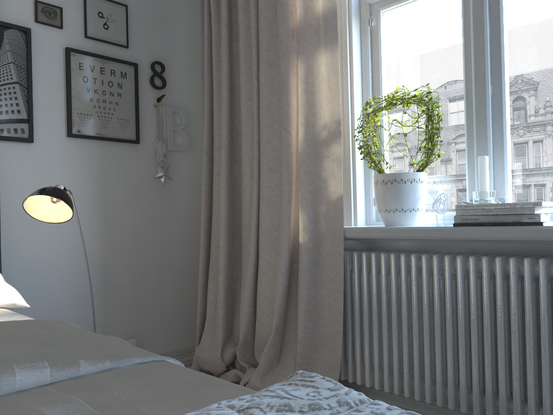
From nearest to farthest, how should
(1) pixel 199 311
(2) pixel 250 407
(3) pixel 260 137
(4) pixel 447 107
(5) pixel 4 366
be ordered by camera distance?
(2) pixel 250 407 < (5) pixel 4 366 < (4) pixel 447 107 < (3) pixel 260 137 < (1) pixel 199 311

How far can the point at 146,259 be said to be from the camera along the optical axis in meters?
2.51

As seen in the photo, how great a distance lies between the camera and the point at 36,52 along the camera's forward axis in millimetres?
2136

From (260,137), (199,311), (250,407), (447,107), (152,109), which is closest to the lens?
(250,407)

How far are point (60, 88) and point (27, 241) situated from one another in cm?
71

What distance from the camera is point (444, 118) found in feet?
6.42

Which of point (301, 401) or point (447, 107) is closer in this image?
point (301, 401)

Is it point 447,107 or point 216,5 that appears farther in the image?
point 216,5

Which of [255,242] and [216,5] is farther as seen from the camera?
[216,5]

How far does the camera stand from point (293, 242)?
6.78 ft

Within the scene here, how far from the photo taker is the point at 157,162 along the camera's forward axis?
257cm

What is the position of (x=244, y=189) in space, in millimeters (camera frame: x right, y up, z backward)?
(-150, 123, -2234)

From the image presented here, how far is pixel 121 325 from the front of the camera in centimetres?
240

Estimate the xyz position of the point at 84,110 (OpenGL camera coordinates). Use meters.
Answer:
(-0.91, 0.50, -2.28)

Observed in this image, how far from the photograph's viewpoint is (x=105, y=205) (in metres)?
2.35

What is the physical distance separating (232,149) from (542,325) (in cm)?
149

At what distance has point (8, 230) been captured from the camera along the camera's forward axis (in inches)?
80.3

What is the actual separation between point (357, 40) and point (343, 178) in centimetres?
63

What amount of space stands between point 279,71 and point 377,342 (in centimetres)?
119

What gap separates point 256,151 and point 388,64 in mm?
702

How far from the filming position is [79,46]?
7.46 ft

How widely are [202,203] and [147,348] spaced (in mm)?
819

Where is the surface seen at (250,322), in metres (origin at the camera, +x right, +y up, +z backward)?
(-0.12, -0.48, -2.18)
